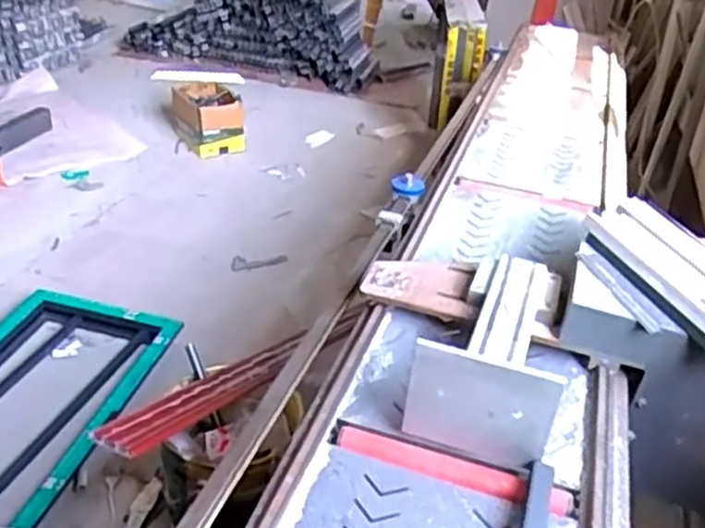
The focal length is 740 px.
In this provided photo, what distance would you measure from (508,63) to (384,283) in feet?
5.224

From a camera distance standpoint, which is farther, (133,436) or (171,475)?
(171,475)

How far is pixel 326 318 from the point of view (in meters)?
1.215

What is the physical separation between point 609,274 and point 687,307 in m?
0.140

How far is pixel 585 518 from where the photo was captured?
908 mm

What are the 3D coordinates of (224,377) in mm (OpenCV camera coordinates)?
(-273, 240, 1557)

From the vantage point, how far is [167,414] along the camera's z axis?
51.58 inches

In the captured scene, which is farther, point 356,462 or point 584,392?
point 584,392

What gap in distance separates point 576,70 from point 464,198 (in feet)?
3.953

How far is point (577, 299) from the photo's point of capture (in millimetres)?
1117

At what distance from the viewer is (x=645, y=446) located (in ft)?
3.955

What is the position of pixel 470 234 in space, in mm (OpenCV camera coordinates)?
(244, -60, 1528)

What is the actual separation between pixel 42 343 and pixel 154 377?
36.6cm

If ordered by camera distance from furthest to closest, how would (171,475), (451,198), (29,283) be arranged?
(29,283) → (451,198) → (171,475)

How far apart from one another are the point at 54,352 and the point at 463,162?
4.159 feet

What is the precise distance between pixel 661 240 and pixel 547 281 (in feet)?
0.806

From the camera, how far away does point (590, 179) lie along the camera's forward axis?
179.1 cm

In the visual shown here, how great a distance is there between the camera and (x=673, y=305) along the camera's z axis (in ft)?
3.636

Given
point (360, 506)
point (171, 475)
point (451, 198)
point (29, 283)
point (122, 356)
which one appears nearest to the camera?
point (360, 506)

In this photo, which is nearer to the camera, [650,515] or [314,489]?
[314,489]

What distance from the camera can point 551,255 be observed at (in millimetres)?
1517

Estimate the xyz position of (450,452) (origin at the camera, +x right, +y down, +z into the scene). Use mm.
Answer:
(130, 251, 981)

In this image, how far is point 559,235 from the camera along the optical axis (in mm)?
1559
